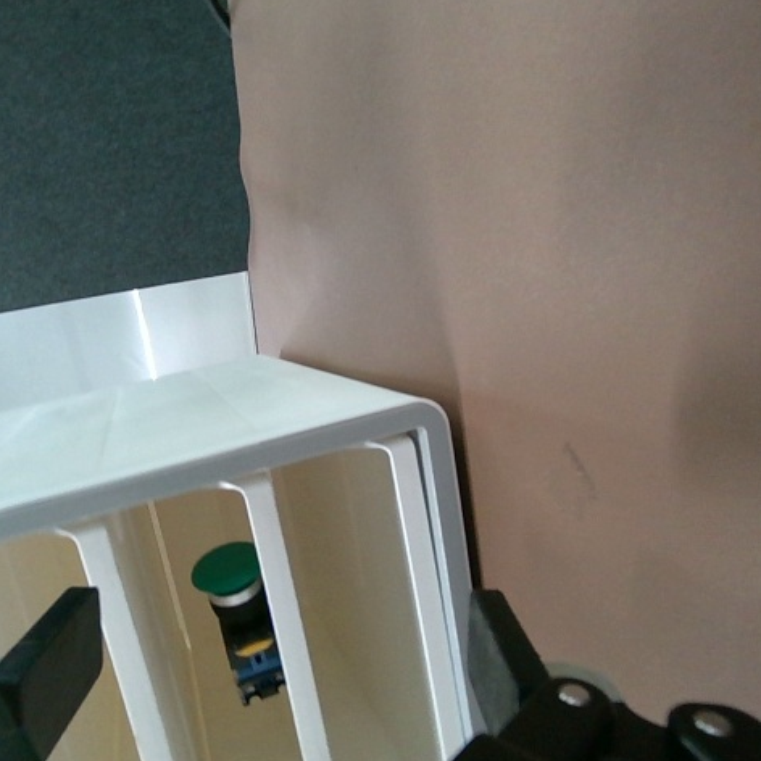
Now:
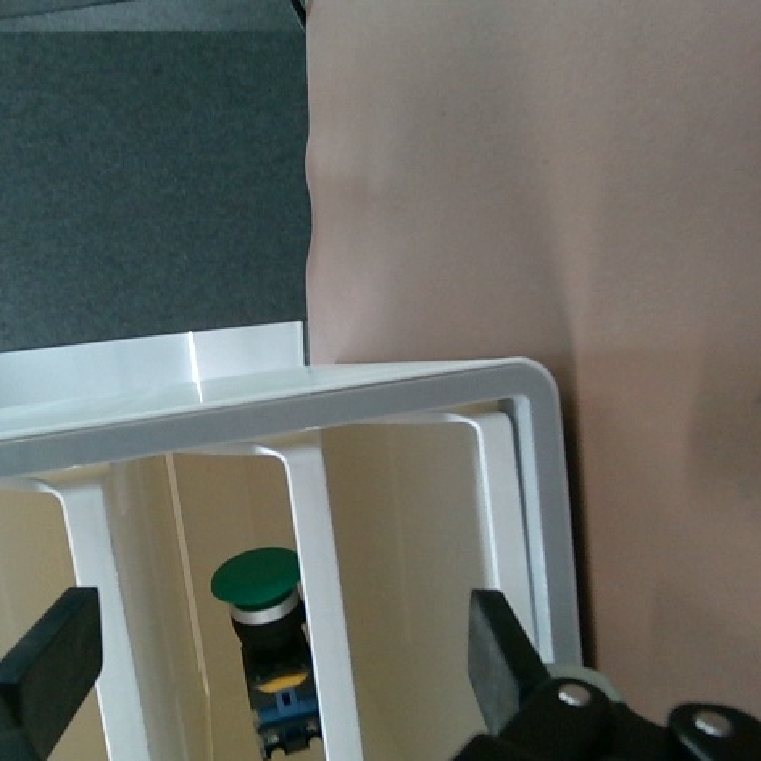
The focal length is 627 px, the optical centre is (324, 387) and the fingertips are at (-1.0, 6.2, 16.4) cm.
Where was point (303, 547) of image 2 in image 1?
[261, 553]
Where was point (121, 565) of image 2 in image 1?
[124, 578]
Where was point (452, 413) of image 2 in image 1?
[370, 441]
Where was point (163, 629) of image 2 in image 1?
[153, 610]
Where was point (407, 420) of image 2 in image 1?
[335, 450]
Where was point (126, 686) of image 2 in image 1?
[135, 663]
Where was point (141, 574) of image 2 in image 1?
[136, 579]
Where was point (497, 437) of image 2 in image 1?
[404, 458]
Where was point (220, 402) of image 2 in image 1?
[189, 455]
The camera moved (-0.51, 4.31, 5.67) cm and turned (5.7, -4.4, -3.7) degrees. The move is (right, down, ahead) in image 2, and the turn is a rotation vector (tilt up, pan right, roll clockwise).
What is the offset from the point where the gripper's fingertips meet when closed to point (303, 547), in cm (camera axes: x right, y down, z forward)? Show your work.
Same point in image 1: (261, 553)
Lens distortion: small
Corrected for the turn = (261, 553) rotated by (-5.7, 4.4, 3.7) degrees = (295, 618)
Shift in y = 618 - 547 = 71 px
Pixels from centre = 618 - 387 = 231 px
Depth = (focal length * move down - pixels from centre * move ahead) / shift = (627 * 4.31 - 231 * 5.67) / 71 = (2702.37 - 1309.77) / 71 = 1392.6 / 71 = 19.6 cm
Right of the camera = (x - centre x) * depth / focal length = (303 - 324) * 19.6 / 627 = -0.7 cm
Down from the camera = (y - centre y) * depth / focal length = (547 - 387) * 19.6 / 627 = 5.0 cm
Offset = (right, down, depth) - fingertips = (-0.7, 5.0, 19.6) - (-1.0, 6.2, 16.4) = (0.3, -1.2, 3.2) cm
Is that point where the fingertips would close? no
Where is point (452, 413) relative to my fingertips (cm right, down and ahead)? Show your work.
Same point in image 1: (370, 441)
Lens distortion: small
Corrected for the turn = (370, 441) rotated by (-5.7, 4.4, 3.7) degrees = (414, 510)
Shift in y = 510 - 413 = 97 px
Pixels from centre = 510 - 387 = 123 px
Depth = (focal length * move down - pixels from centre * move ahead) / shift = (627 * 4.31 - 123 * 5.67) / 97 = (2702.37 - 697.41) / 97 = 2004.96 / 97 = 20.7 cm
Right of the camera = (x - centre x) * depth / focal length = (452 - 324) * 20.7 / 627 = 4.2 cm
Down from the camera = (y - centre y) * depth / focal length = (413 - 387) * 20.7 / 627 = 0.9 cm
Offset = (right, down, depth) - fingertips = (4.2, 0.9, 20.7) - (-1.0, 6.2, 16.4) = (5.2, -5.3, 4.3) cm
Is that point where the fingertips would close? no
